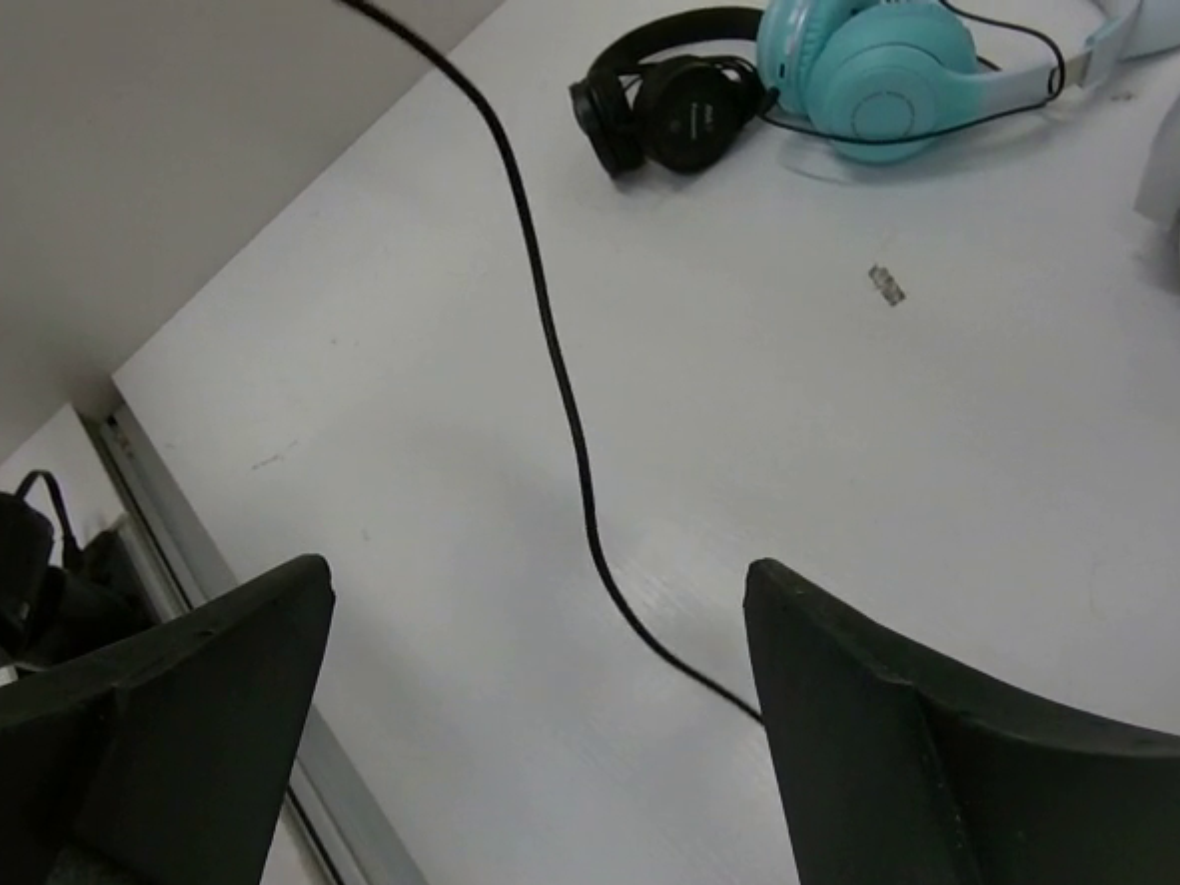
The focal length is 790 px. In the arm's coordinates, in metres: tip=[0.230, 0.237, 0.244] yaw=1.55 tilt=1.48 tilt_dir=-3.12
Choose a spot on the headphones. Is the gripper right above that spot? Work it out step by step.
Headphones: at (695, 100)
Going straight down, the gripper lands at: (771, 810)
Error right in the picture ≈ 0.024 m (as if seen from straight overhead; perspective puts the point's pixel left of the landing spot)
Error up in the picture ≈ 0.409 m
Picture right, in the arm's axes = (cos(yaw), sin(yaw)) = (cos(1.55), sin(1.55)) = (0.021, 1.000)
Picture up, in the arm's axes = (-sin(yaw), cos(yaw)) = (-1.000, 0.021)
Move = error right × picture right + error up × picture up = 0.024 × (0.021, 1.000) + 0.409 × (-1.000, 0.021) = (-0.408, 0.033) m
Target = tip + move = (0.230, 0.237) + (-0.408, 0.033) = (-0.178, 0.270) m
Length of the move = √((-0.408)² + 0.033²) = 0.409 m
Lined up (within 0.02 m)? 0.409 ≥ 0.02, so no
